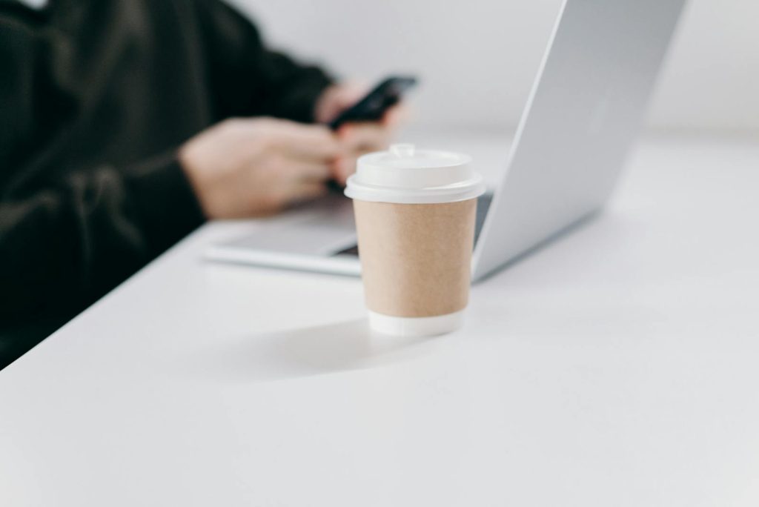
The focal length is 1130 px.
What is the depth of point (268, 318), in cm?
70.5
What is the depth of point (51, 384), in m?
0.624
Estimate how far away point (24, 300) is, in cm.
89.4
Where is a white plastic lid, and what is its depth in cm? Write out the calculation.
Position in the image: (413, 176)
Opposite edges: (348, 178), (480, 178)
Apparent span = 480 - 348 = 132 px
Physical span ≈ 7.5 cm
Depth = focal length × physical span / apparent span = 1130 × 7.5 / 132 = 64.2 cm
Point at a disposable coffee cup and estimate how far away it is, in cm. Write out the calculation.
Position in the image: (415, 236)
Opposite edges: (411, 144), (416, 336)
Apparent span = √((416 - 411)² + (336 - 144)²) = 192 px
Physical span ≈ 11.0 cm
Depth = focal length × physical span / apparent span = 1130 × 11.0 / 192 = 64.7 cm
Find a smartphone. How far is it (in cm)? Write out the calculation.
Position in the image: (376, 101)
Opposite edges: (330, 128), (415, 77)
Apparent span = √((415 - 330)² + (128 - 77)²) = 99 px
Physical span ≈ 8.9 cm
Depth = focal length × physical span / apparent span = 1130 × 8.9 / 99 = 101.6 cm
